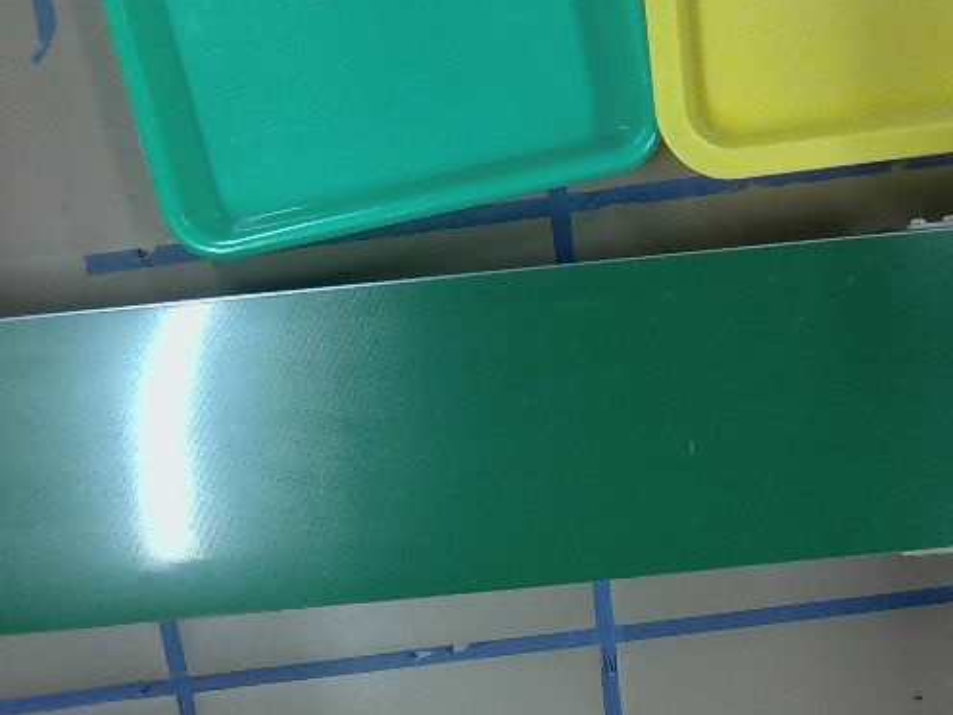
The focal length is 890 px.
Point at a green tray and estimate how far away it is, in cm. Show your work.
Location: (304, 120)
Edges: (139, 125), (654, 125)
Size in the image = 654 - 139 = 515 px
Real size ≈ 24.8 cm
Distance = focal length * real size / size in the image = 890 * 24.8 / 515 = 42.9 cm
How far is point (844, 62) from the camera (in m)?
0.448
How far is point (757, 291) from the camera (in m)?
0.403
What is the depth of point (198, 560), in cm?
42.2
